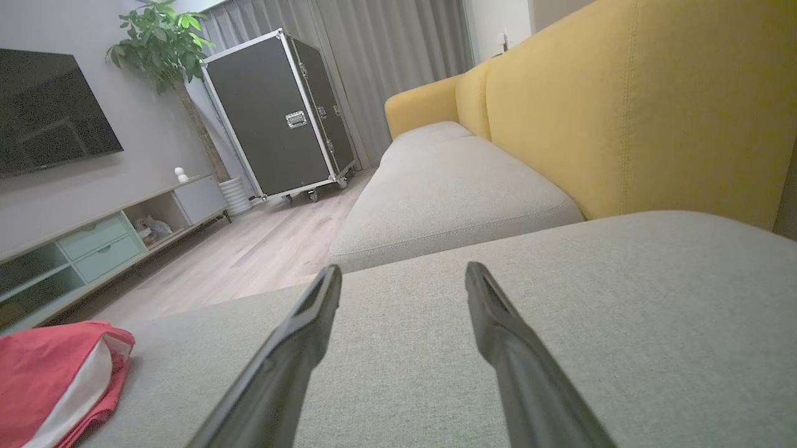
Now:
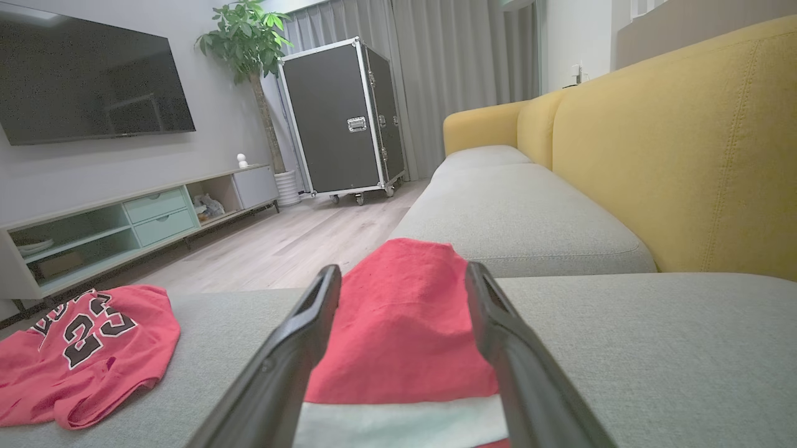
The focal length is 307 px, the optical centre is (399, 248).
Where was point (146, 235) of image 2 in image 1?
[90, 270]
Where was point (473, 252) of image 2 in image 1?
[417, 231]
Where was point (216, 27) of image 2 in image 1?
[127, 36]
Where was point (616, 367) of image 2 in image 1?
[531, 313]
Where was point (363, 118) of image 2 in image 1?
[302, 112]
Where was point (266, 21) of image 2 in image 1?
[181, 22]
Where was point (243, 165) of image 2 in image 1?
[182, 179]
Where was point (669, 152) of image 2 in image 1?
[579, 109]
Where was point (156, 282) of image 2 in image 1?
[110, 317]
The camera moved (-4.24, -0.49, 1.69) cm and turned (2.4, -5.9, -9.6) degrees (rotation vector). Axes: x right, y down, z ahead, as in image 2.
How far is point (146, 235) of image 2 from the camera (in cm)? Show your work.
In image 1: (90, 270)
Lens distortion: too large to triangulate
Depth ≈ 186.2 cm
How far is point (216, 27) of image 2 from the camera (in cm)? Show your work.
In image 1: (127, 36)
Lens distortion: too large to triangulate
Depth ≈ 282.3 cm
